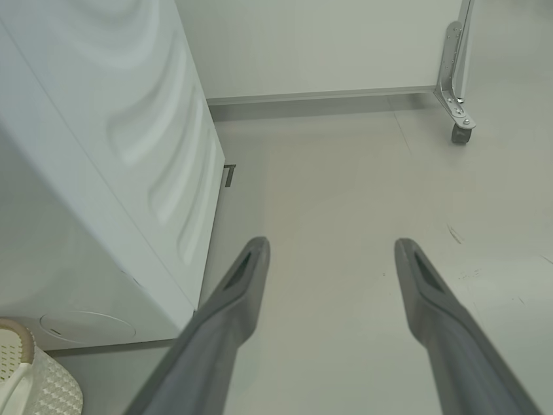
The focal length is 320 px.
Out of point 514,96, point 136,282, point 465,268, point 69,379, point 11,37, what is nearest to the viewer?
point 11,37

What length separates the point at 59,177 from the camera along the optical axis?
0.287m

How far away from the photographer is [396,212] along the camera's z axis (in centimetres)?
66.7

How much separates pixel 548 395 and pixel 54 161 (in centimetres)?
64.0

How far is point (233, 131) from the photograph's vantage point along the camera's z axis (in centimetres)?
98.7

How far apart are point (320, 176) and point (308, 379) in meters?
0.479

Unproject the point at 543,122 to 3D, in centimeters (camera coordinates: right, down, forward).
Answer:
(76.1, -25.1, 83.8)

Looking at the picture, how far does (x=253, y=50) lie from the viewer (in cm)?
84.6

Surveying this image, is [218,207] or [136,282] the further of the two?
[218,207]

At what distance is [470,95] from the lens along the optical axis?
98.8cm

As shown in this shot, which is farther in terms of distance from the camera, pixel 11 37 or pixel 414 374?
pixel 414 374

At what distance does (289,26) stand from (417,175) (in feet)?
1.530

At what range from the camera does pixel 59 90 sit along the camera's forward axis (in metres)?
0.303

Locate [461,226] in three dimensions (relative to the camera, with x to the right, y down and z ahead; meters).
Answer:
(0.378, 0.035, 0.613)

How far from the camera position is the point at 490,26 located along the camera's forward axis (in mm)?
1435

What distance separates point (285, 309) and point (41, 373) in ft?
1.077

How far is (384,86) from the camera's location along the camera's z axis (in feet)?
2.911

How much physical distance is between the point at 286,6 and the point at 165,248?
63.2 cm

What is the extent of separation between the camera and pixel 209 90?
91.8cm

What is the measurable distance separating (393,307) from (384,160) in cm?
42.0

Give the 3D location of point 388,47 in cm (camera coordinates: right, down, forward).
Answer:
(28.5, -40.8, 82.2)

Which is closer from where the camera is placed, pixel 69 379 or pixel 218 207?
pixel 69 379

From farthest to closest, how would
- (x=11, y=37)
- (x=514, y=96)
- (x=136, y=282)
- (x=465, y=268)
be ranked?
1. (x=514, y=96)
2. (x=465, y=268)
3. (x=136, y=282)
4. (x=11, y=37)
